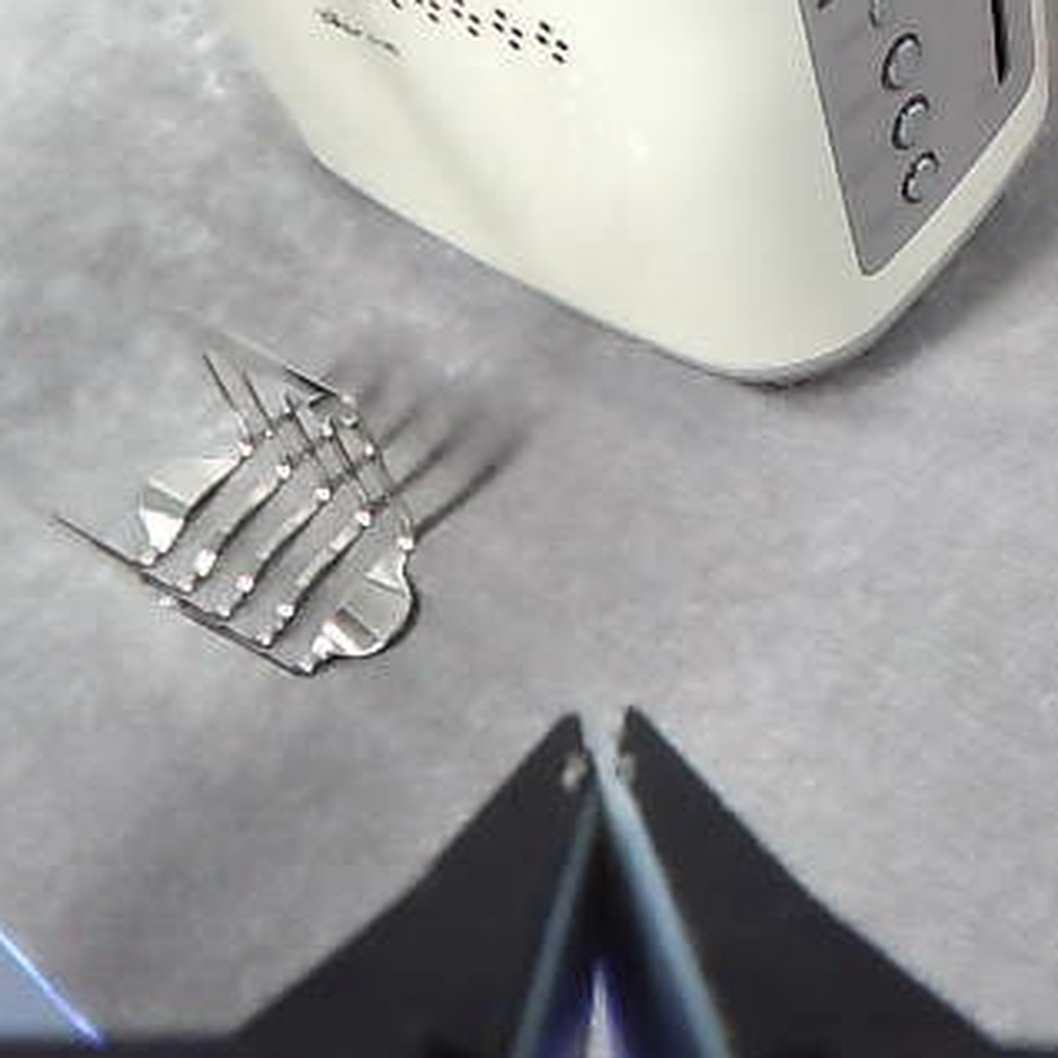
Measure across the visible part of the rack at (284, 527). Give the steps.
Real size ≈ 9.7 cm
Edge pixels: (206, 623), (355, 371)
Size in pixels = √((355 - 206)² + (623 - 371)²) = 293 px
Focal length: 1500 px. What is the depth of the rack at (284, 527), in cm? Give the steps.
Depth = focal length × real size / size in pixels = 1500 × 9.7 / 293 = 49.7 cm
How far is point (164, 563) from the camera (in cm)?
48.7
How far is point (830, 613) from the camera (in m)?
0.407
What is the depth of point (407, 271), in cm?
52.2
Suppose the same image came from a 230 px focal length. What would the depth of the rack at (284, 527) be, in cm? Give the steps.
Depth = focal length × real size / size in pixels = 230 × 9.7 / 293 = 7.6 cm
